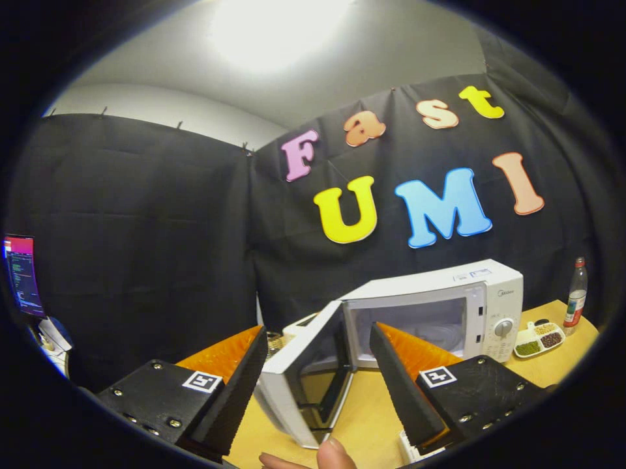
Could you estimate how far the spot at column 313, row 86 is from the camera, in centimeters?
183.0 cm.
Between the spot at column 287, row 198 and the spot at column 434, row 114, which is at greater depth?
The spot at column 287, row 198.
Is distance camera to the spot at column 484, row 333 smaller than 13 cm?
No.
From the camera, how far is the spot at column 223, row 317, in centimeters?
87.0 cm.
